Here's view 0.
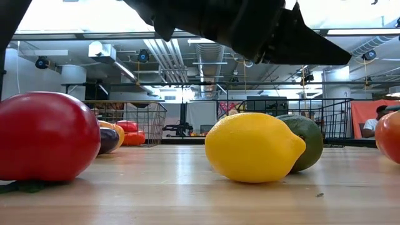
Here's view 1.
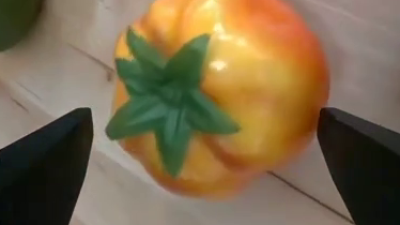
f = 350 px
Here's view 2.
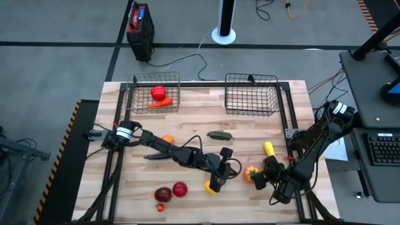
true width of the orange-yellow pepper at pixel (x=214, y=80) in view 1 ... 74 mm
